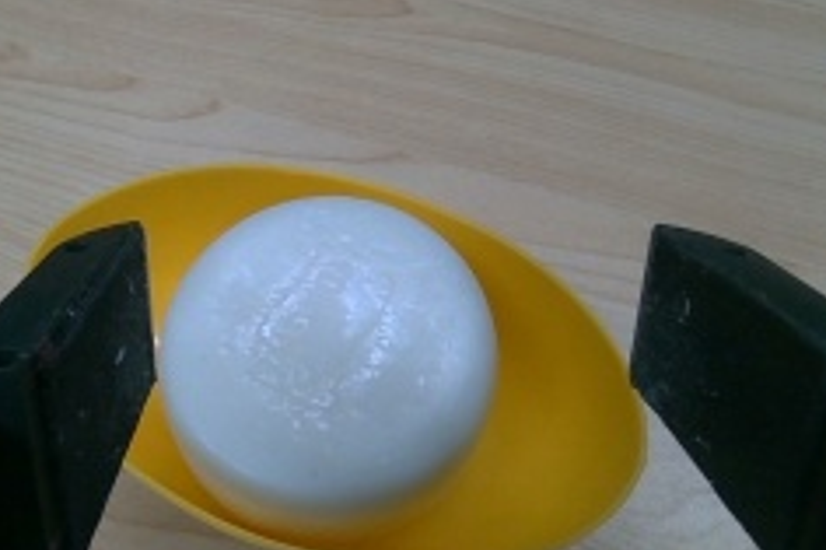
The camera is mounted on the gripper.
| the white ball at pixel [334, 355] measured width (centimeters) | 6 |
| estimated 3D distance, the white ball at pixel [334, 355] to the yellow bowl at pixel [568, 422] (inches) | 2 |
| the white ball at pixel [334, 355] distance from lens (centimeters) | 14 |
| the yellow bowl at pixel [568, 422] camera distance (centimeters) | 15 |
